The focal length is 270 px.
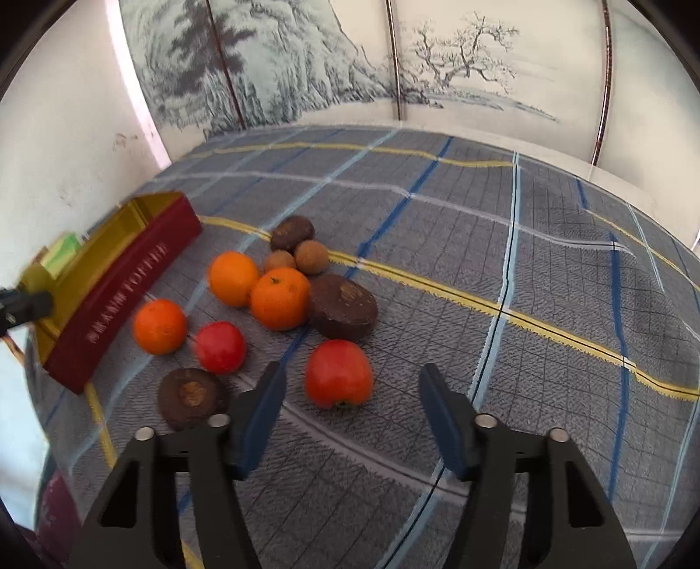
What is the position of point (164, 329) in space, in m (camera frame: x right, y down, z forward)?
(-0.121, 0.021, 0.144)

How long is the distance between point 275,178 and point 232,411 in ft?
1.014

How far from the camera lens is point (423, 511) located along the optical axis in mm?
89

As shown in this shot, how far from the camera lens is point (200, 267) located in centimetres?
21.6

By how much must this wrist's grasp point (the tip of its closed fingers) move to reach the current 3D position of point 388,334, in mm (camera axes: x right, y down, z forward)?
(20, -15, 23)

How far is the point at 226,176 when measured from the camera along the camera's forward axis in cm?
36.3

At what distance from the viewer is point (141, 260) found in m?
0.194

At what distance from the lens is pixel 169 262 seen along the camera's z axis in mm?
228

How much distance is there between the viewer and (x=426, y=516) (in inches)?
3.43

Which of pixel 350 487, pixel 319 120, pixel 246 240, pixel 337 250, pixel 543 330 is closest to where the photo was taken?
pixel 350 487

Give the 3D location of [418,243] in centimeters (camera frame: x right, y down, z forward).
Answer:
(5.1, -4.1, 19.9)

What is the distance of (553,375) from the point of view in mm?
117

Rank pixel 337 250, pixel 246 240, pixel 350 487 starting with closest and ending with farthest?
pixel 350 487 → pixel 337 250 → pixel 246 240

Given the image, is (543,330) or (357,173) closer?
(543,330)

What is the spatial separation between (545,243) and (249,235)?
10.53 inches

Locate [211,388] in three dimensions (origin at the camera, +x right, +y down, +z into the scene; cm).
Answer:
(-7.4, 4.9, 12.3)

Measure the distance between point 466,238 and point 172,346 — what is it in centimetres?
23.1

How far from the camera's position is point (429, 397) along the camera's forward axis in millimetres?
90

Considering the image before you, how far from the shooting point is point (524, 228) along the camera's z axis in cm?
20.0

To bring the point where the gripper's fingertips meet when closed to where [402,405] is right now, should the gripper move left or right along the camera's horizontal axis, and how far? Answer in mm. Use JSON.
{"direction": "right", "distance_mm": 24}

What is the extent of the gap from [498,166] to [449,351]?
24.7 cm

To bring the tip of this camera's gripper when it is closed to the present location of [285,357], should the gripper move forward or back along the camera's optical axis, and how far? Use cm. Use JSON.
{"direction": "forward", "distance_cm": 2.0}

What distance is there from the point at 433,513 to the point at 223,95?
992 mm

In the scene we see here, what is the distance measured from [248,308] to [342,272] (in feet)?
0.229

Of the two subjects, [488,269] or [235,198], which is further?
[235,198]

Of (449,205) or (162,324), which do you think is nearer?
(162,324)

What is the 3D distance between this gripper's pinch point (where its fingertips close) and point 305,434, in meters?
0.040
